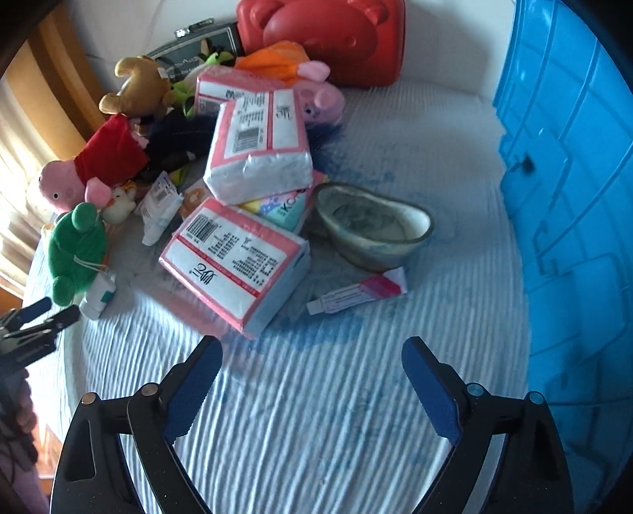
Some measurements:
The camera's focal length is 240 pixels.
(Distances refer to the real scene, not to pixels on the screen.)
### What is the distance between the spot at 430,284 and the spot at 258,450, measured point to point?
20.6cm

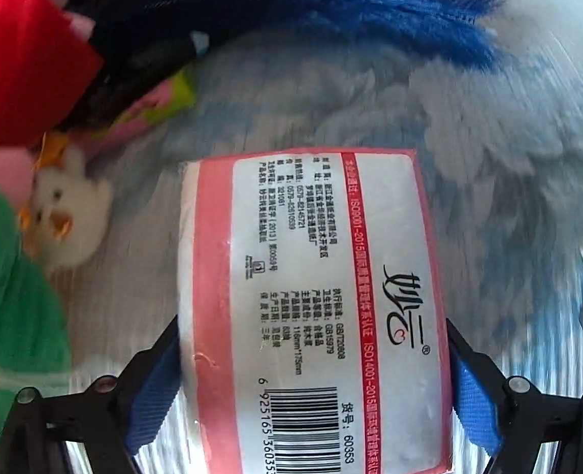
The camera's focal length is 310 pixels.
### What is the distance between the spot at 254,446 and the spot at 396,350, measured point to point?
5.1cm

